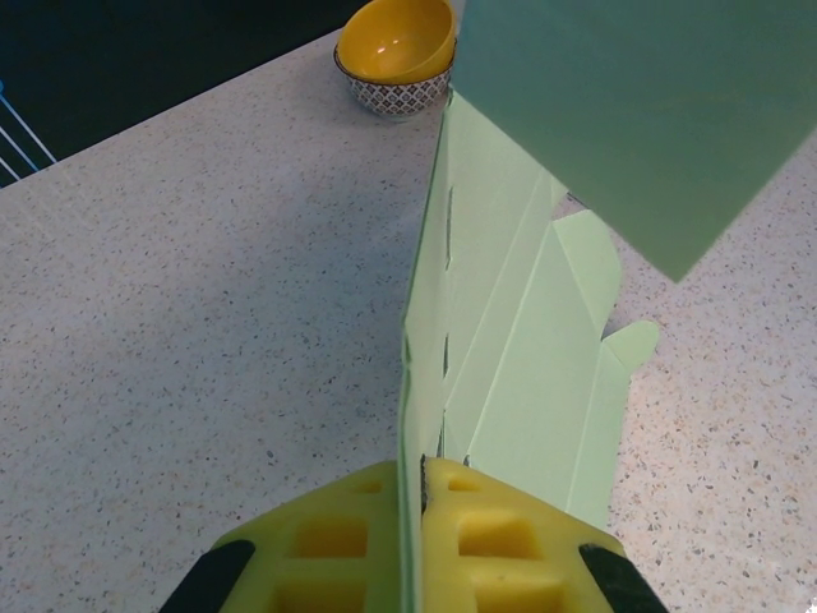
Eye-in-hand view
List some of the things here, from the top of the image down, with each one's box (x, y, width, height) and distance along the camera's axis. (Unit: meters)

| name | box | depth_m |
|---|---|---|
| yellow bowl | [338, 0, 118, 84] | 0.485 |
| black white patterned bowl | [334, 47, 119, 73] | 0.453 |

